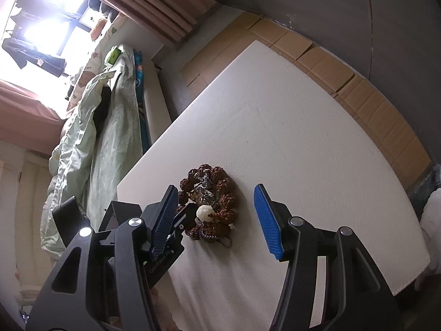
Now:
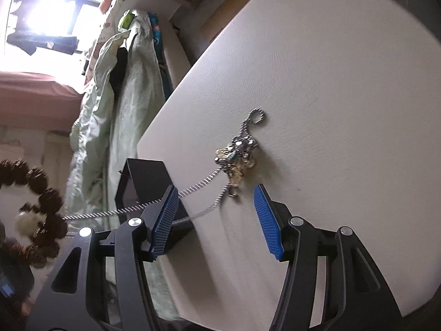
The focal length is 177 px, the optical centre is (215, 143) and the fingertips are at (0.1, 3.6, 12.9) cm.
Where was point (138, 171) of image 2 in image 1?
[120, 211]
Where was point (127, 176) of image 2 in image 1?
[111, 213]
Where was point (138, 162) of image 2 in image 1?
[120, 204]
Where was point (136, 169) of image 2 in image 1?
[119, 209]
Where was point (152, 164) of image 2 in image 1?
[131, 206]
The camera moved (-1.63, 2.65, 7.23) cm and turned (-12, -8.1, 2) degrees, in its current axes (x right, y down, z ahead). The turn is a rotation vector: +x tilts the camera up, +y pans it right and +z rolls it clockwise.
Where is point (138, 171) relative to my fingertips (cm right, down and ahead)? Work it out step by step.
In image 1: (120, 211)
Lens distortion: too large to triangulate
Depth ≈ 22.0 cm
Right of the camera ≈ -10.3 cm
Down from the camera ≈ 3.8 cm
Offset = (right, down, depth) − fingertips = (-10.3, 3.8, 22.0) − (0.1, 3.6, 12.9) = (-10.4, 0.2, 9.1) cm
Between the fingers? no
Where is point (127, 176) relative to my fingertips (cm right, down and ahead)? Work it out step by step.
In image 1: (111, 213)
Lens distortion: too large to triangulate
Depth ≈ 24.9 cm
Right of the camera ≈ -13.7 cm
Down from the camera ≈ 5.1 cm
Offset = (right, down, depth) − fingertips = (-13.7, 5.1, 24.9) − (0.1, 3.6, 12.9) = (-13.8, 1.5, 12.0) cm
Between the fingers? no
